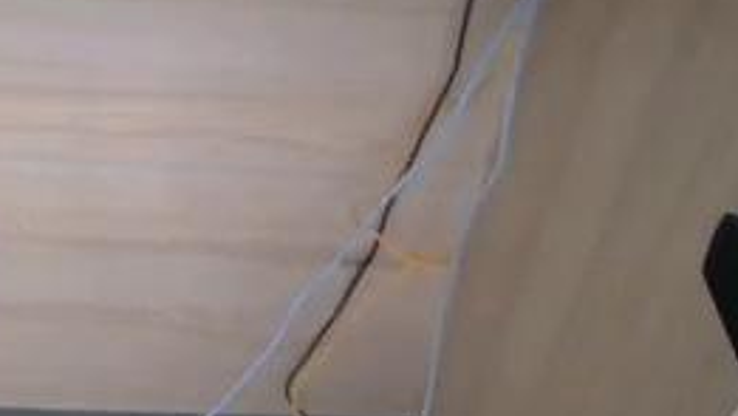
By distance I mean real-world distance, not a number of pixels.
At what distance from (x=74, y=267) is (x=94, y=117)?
0.223 m

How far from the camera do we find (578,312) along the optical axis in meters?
0.743

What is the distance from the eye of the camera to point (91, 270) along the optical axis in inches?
42.86

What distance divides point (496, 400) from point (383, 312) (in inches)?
9.83

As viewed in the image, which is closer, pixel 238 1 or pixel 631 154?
pixel 631 154

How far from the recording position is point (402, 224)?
1.039 meters

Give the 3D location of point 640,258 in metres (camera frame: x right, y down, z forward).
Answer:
(0.180, 0.036, 0.653)

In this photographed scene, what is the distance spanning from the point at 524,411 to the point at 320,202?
0.327 metres

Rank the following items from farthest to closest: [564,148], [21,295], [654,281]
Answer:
[21,295] > [564,148] > [654,281]

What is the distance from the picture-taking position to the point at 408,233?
3.445 ft

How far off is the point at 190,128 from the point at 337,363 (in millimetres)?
404

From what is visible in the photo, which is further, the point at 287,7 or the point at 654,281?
the point at 287,7

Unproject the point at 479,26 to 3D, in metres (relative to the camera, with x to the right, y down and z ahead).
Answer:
(0.098, -0.162, 0.890)

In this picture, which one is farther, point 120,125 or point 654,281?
point 120,125

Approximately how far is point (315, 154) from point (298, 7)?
0.559 feet

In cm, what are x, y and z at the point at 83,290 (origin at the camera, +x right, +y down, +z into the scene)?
(-34.2, 10.0, 110.6)

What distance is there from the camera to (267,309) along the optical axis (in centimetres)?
114.6

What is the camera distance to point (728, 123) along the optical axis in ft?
1.831

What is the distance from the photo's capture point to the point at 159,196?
3.345 feet

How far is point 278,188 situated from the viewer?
1019 millimetres

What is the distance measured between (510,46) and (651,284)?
31.8cm

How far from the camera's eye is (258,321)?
1162 mm

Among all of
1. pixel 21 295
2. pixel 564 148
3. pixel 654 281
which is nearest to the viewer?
pixel 654 281
